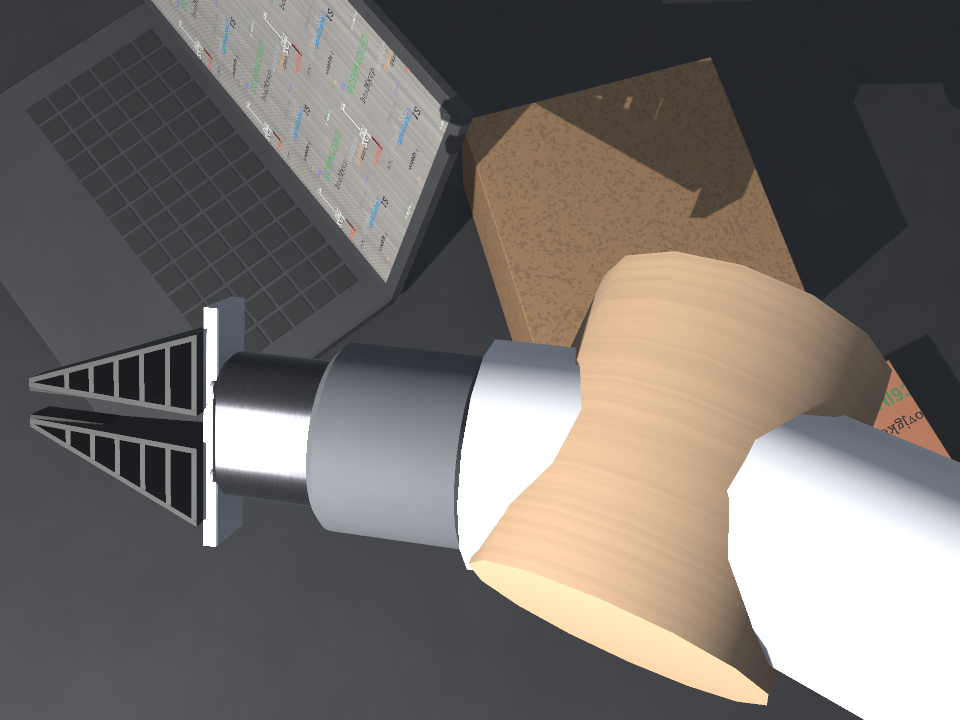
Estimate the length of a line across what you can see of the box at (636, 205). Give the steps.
Actual size: about 19.0 cm
Edge pixels: (482, 245), (757, 174)
Size in pixels = sqrt((757 - 482)^2 + (245 - 174)^2) = 284 px
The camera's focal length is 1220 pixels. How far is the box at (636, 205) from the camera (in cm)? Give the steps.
Depth = focal length * actual size / size in pixels = 1220 * 19.0 / 284 = 81.6 cm
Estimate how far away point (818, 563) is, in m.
0.352
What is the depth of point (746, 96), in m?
0.927
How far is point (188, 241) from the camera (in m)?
0.875
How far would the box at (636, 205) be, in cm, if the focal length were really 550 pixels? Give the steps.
Depth = focal length * actual size / size in pixels = 550 * 19.0 / 284 = 36.8 cm
